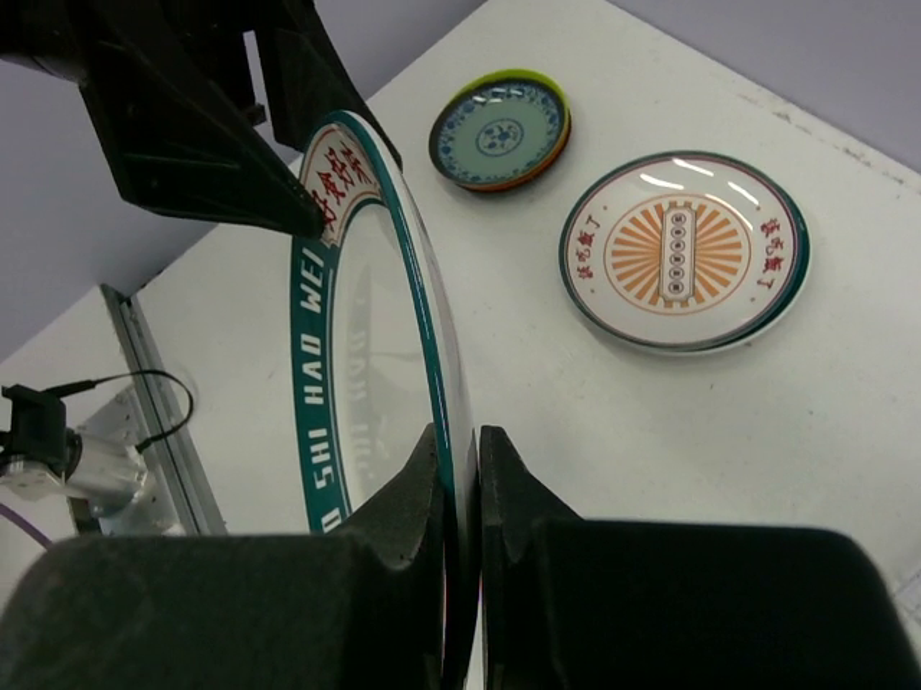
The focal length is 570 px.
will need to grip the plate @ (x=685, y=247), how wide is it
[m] Something like 0.205 metres.
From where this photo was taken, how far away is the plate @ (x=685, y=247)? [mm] Around 513 millimetres.
